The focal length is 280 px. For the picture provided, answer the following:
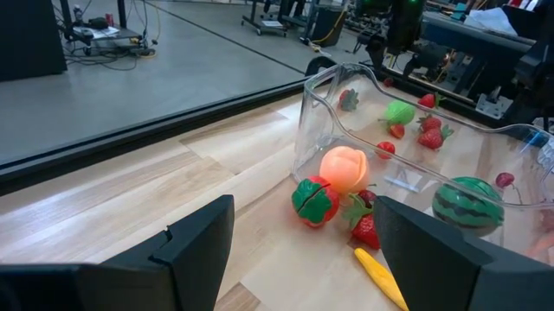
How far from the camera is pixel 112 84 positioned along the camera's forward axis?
1.910m

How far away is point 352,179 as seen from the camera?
0.900 ft

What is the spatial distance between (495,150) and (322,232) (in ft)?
0.946

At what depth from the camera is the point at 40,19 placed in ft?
5.655

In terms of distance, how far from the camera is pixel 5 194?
0.257 m

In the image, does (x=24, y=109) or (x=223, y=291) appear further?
(x=24, y=109)

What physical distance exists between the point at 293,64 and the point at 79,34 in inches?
71.96

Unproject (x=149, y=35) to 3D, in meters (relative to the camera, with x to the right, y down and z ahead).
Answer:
(-1.249, -1.182, 2.671)

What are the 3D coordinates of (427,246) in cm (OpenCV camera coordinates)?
(3.9, 2.4, 7.4)

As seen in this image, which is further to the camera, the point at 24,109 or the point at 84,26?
the point at 84,26

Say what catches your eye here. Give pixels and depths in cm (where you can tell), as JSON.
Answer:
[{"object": "peach-coloured fruit", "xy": [344, 168], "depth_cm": 27.5}, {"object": "strawberry", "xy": [366, 231], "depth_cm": 27.4}, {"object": "red-and-green fruit", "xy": [315, 201], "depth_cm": 26.3}, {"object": "small watermelon", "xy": [467, 203]}]

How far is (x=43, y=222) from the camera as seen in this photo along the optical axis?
0.244m

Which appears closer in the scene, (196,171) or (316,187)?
(316,187)

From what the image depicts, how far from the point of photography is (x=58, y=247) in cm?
22.9

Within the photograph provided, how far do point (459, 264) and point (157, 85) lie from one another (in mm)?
2209

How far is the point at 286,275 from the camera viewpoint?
9.66 inches

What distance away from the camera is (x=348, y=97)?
43.3 centimetres

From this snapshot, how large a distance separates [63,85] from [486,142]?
225.6 cm
